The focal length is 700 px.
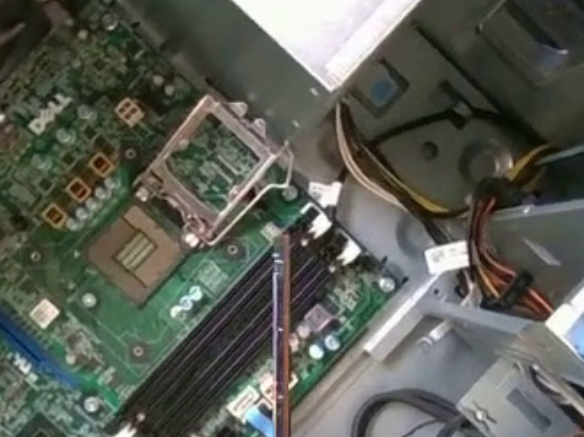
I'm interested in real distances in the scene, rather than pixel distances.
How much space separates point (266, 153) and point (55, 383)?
0.167 metres

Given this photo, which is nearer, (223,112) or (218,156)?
(223,112)

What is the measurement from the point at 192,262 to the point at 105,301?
5.1cm

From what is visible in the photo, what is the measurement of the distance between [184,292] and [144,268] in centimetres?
2.6

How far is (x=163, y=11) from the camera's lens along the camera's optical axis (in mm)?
333

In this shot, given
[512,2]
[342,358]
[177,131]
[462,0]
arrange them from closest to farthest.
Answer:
[512,2] → [462,0] → [177,131] → [342,358]

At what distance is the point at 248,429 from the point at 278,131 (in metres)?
0.159

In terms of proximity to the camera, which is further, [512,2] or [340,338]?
[340,338]

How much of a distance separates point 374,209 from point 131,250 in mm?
135

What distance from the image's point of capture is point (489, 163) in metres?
0.405

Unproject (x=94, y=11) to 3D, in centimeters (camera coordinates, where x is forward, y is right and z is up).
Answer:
(37.5, -10.5, 10.9)

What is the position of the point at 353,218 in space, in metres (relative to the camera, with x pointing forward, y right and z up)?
(0.393, 0.033, -0.001)

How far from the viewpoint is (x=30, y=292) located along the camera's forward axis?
0.365 meters

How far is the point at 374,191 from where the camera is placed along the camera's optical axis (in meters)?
0.389

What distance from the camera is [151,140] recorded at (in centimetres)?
37.5

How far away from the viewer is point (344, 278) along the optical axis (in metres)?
0.381

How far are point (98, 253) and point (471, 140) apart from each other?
0.702 feet

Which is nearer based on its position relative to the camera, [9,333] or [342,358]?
[9,333]

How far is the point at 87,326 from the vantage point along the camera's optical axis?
367 mm

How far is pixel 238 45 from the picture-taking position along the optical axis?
0.925 ft

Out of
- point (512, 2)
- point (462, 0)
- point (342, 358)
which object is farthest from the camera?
point (342, 358)

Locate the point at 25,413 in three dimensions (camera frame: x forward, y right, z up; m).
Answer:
(0.361, -0.145, -0.105)

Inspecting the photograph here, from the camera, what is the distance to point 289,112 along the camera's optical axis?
305mm
